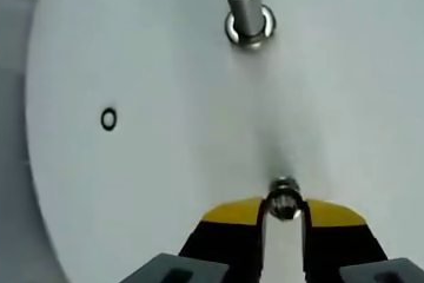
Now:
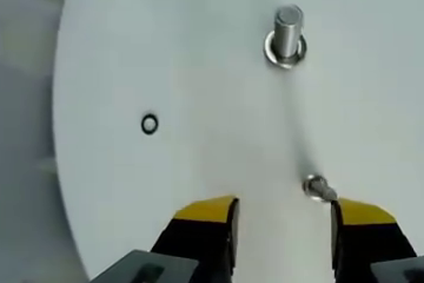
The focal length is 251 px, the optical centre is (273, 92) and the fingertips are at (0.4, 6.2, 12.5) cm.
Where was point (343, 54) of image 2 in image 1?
[326, 32]
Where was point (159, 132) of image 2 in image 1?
[118, 128]
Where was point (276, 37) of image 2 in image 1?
[234, 12]
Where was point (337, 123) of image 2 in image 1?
[316, 112]
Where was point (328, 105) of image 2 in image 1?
[305, 91]
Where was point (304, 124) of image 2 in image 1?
[276, 113]
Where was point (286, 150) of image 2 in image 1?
[253, 144]
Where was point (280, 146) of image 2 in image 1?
[246, 141]
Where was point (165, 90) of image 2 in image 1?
[125, 81]
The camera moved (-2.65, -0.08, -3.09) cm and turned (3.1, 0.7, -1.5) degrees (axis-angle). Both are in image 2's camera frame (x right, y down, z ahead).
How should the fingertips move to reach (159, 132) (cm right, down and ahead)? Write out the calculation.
Match in image 1: (118, 128)
Lens distortion: too large to triangulate
Estimated depth ≈ 20.1 cm
Right of the camera ≈ -9.9 cm
Down from the camera ≈ 3.5 cm
From the fingertips = (right, down, depth) - fingertips = (-9.9, 3.5, 20.1) - (0.4, 6.2, 12.5) = (-10.3, -2.7, 7.6) cm
If I closed now, would that point be between the fingertips? no
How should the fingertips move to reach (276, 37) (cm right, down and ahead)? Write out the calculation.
Match in image 1: (234, 12)
Lens distortion: small
Corrected for the turn = (234, 12) rotated by (-3.1, -0.7, 1.5) degrees = (233, 26)
Shift in x = 233 - 276 = -43 px
Pixels from centre = 233 - 273 = -40 px
Depth = (focal length × move right - pixels from centre × move ahead) / shift = (251 × (-2.65) - (-40) × (-3.09)) / (-43) = (-665.15 - 123.6) / (-43) = -788.75 / (-43) = 18.3 cm
Right of the camera = (x - centre x) × depth / focal length = (276 - 273) × 18.3 / 251 = 0.2 cm
Down from the camera = (y - centre y) × depth / focal length = (37 - 92) × 18.3 / 251 = -4.0 cm
From the fingertips = (right, down, depth) - fingertips = (0.2, -4.0, 18.3) - (0.4, 6.2, 12.5) = (-0.2, -10.2, 5.8) cm
If I closed now, would that point be between the fingertips? no
